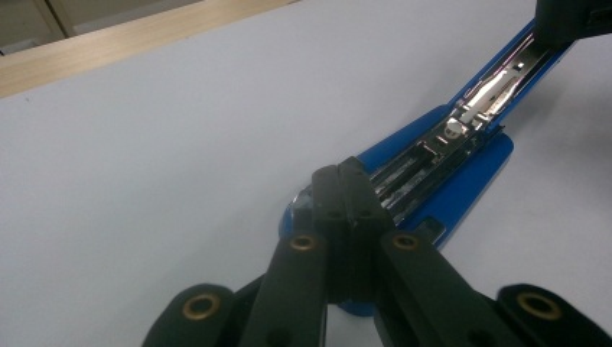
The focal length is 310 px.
> Is the surface at x=289, y=96 less than 0.5 m away from where the picture was taken? Reply YES or NO.
YES
> What's the distance from my viewpoint to the surface at x=235, y=135? Answer in a sentence.
That's 0.178 m.
> What's the range from the camera to the surface at x=57, y=289? Answer in a sentence.
That's 0.119 m.
> does the surface at x=324, y=70 sit closer to the lens than the surface at x=85, y=162 does
Reply YES or NO.
NO
> Not the pixel distance, the real one: how far is the surface at x=85, y=162 from the surface at x=235, y=135? Answer in a sentence.
It comes to 0.077 m.
